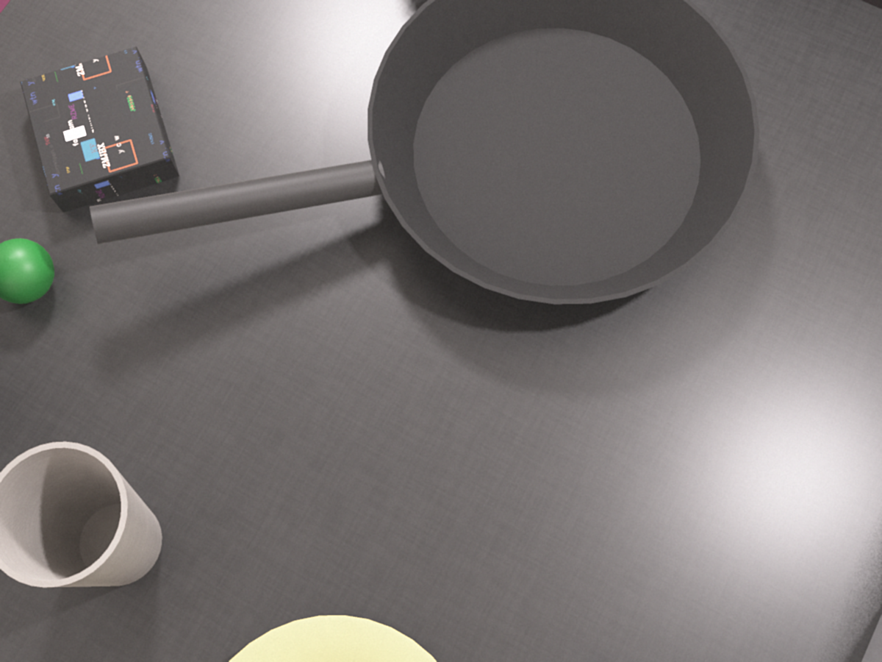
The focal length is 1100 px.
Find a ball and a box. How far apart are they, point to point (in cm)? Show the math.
Ball: at (24, 271), depth ≈ 65.4 cm
Box: at (98, 129), depth ≈ 69.4 cm
Gap across the image ≈ 9.7 cm
Depth gap = 69.4 − 65.4 = 4.0 cm
Straight-line distance = √(gap across the image² + depth gap²) = √(9.7² + 4.0²) = 10.5 cm
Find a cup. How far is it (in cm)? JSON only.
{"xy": [73, 520], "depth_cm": 62.3}
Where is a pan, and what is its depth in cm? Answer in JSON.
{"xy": [531, 147], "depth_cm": 71.2}
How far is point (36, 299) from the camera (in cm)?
67.1
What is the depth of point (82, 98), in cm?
70.1
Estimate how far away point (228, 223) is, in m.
0.702
